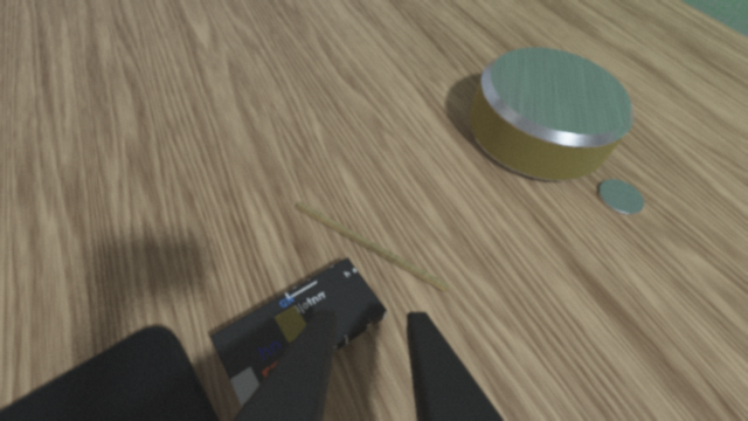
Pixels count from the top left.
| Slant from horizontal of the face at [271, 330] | 0° |
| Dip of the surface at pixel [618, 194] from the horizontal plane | 0° |
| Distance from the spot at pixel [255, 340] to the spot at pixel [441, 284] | 81 mm |
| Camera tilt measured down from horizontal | 54° |
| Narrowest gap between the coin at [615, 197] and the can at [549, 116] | 7 mm |
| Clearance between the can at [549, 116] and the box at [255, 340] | 107 mm |
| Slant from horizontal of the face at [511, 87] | 0° |
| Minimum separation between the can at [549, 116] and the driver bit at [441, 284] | 83 mm |
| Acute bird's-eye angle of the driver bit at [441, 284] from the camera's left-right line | 31° |
